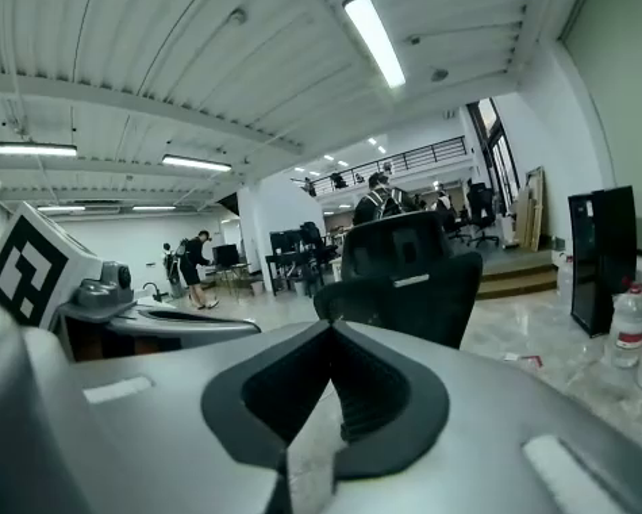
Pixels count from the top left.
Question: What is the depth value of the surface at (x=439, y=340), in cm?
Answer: 61.4cm

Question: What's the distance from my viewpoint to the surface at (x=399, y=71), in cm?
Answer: 136.2cm

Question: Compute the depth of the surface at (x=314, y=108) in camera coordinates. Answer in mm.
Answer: 2402mm

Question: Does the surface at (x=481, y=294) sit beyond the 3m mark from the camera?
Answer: No

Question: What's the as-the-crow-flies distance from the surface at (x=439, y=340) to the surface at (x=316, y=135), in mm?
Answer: 3619mm

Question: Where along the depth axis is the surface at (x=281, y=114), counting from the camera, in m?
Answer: 2.411m

